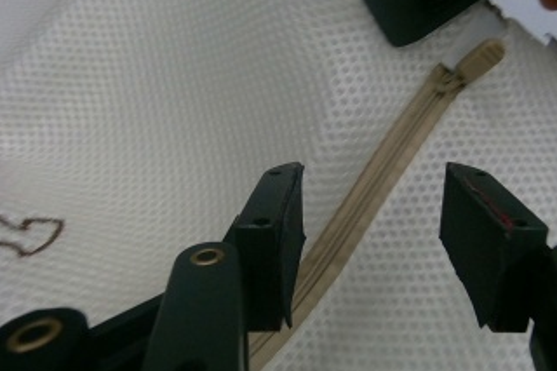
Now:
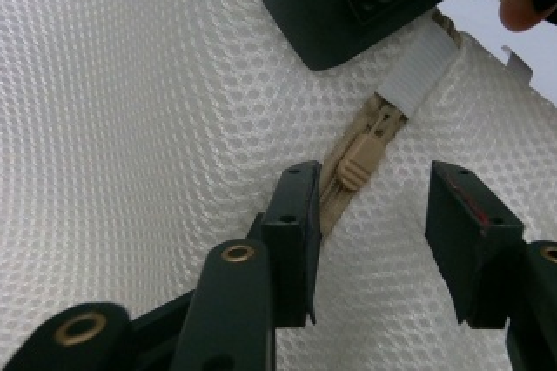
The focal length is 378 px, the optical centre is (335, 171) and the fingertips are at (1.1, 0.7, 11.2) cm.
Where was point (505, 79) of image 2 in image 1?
[545, 55]
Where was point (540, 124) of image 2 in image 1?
out of view
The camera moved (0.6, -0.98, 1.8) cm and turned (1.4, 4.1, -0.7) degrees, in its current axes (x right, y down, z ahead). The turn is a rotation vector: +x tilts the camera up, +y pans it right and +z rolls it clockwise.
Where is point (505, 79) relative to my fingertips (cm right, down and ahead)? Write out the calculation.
Same point in image 1: (545, 55)
Lens distortion: small
Corrected for the turn = (545, 55) rotated by (-1.4, -4.1, 0.7) degrees = (511, 71)
Shift in y = 71 - 79 = -8 px, too small to triangulate
Estimated depth ≈ 13.4 cm
Right of the camera = (x - centre x) · depth / focal length = (505 - 335) · 13.4 / 378 = 6.0 cm
Down from the camera = (y - centre y) · depth / focal length = (79 - 171) · 13.4 / 378 = -3.3 cm
From the fingertips = (right, down, depth) - fingertips = (6.0, -3.3, 13.4) - (1.1, 0.7, 11.2) = (4.9, -4.0, 2.2) cm
If I closed now, would that point be between the fingertips? no
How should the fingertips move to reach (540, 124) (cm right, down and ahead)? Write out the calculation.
Same point in image 1: out of view, so can't triangulate
Estimated depth ≈ 13.4 cm
Right of the camera = (x - centre x) · depth / focal length = (540 - 335) · 13.4 / 378 = 7.3 cm
Down from the camera = (y - centre y) · depth / focal length = (124 - 171) · 13.4 / 378 = -1.7 cm
From the fingertips = (right, down, depth) - fingertips = (7.3, -1.7, 13.4) - (1.1, 0.7, 11.2) = (6.2, -2.4, 2.2) cm
If I closed now, would that point be between the fingertips? no
